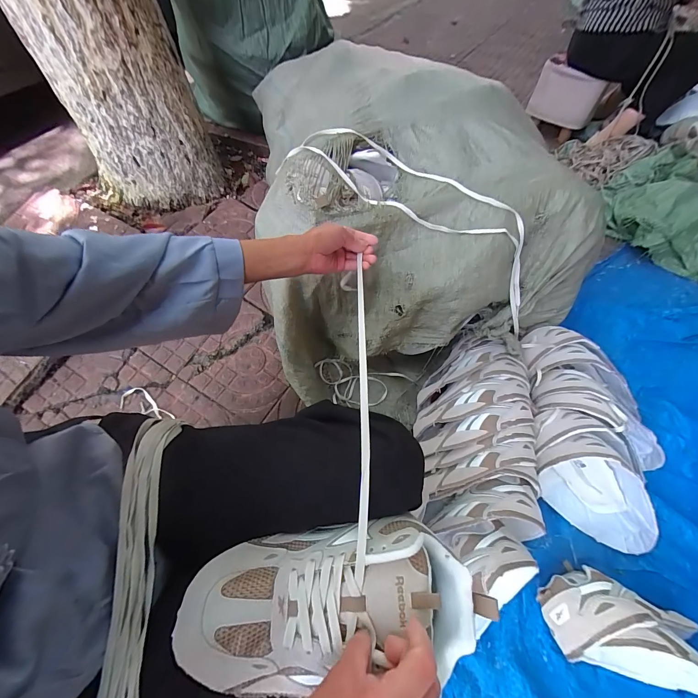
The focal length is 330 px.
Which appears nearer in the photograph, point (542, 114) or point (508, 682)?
point (508, 682)

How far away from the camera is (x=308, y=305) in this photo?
64.5 cm

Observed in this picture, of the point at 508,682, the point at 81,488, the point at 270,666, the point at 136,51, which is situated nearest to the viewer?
the point at 270,666

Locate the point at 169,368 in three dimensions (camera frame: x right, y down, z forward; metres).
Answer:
(-0.446, 0.048, 0.814)

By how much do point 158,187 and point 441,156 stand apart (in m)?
0.80

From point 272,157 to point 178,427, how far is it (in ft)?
2.64

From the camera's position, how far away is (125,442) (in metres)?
0.36

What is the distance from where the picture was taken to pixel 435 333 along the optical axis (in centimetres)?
62.1

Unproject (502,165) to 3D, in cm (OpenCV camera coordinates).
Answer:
(27.3, -32.8, 58.4)

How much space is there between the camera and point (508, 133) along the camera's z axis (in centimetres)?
62.0

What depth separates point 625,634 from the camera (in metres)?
0.46

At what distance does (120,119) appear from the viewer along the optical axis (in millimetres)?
801

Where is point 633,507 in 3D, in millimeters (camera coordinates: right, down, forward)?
(520, 290, 599)

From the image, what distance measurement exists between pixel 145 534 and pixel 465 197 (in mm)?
651

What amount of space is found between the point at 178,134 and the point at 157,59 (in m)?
0.15

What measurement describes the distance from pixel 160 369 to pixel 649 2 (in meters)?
1.97

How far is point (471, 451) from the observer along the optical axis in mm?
593

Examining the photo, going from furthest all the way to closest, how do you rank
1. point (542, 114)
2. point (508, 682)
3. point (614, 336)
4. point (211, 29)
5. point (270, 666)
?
point (542, 114) > point (211, 29) > point (614, 336) > point (508, 682) > point (270, 666)

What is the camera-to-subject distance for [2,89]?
4.712ft

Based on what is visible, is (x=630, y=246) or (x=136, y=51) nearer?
(x=136, y=51)

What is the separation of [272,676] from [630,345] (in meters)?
1.01

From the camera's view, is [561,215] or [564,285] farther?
[564,285]

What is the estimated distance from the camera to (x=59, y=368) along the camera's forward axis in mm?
793
